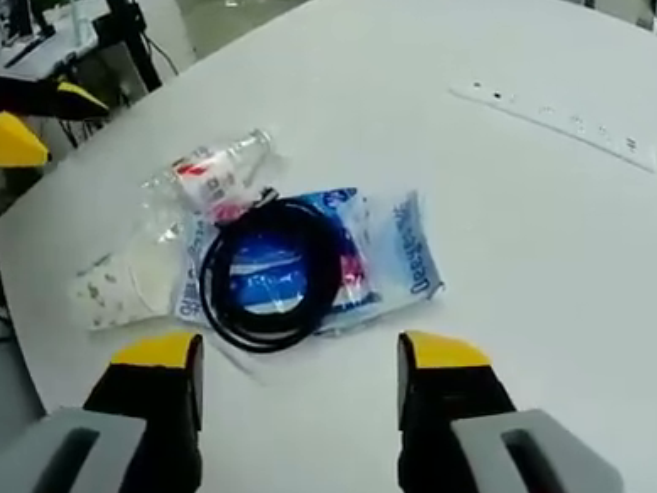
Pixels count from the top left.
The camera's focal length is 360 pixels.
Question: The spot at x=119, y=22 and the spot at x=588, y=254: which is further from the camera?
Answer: My answer is the spot at x=119, y=22.

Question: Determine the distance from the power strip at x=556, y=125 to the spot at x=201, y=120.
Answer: Just about 468 mm.

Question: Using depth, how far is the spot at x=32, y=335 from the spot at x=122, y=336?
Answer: They're about 128 mm apart.

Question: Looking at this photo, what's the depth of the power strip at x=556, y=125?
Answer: It's roughly 349 mm from the lens.

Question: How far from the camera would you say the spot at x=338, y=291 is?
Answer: It's about 253 mm away.

